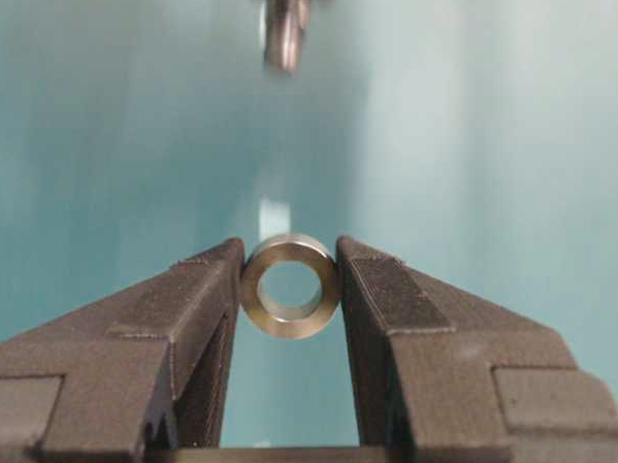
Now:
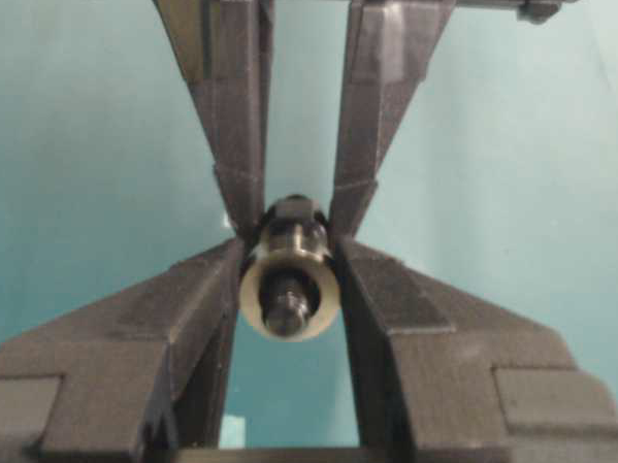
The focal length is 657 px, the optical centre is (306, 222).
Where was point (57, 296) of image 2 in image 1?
[122, 140]
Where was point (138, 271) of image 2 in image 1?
[189, 118]
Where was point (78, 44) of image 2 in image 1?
out of view
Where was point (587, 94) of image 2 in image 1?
out of view
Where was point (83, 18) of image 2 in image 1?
out of view
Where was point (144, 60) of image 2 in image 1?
out of view
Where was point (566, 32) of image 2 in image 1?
out of view
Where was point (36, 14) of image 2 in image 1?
out of view
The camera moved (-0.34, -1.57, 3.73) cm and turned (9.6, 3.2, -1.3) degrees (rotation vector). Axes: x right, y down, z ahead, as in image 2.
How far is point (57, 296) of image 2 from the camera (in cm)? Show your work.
In image 1: (122, 140)
Lens distortion: small
Without the rotation = (122, 140) rotated by (-9.6, -3.2, 1.3) degrees = (84, 245)
Parallax in y = 245 − 296 = -51 px
Pixels from centre = 245 − 222 = 23 px
Depth = (focal length × move down − pixels from centre × move ahead) / parallax = (657 × (-1.57) − 23 × 3.73) / (-51) = (-1031.49 − 85.79) / (-51) = -1117.28 / (-51) = 21.9 cm
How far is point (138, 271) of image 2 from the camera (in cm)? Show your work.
In image 1: (189, 118)
Lens distortion: small
Without the rotation = (189, 118) rotated by (-9.6, -3.2, 1.3) degrees = (154, 225)
Parallax in y = 225 − 271 = -46 px
Pixels from centre = 225 − 222 = 3 px
Depth = (focal length × move down − pixels from centre × move ahead) / parallax = (657 × (-1.57) − 3 × 3.73) / (-46) = (-1031.49 − 11.19) / (-46) = -1042.68 / (-46) = 22.7 cm
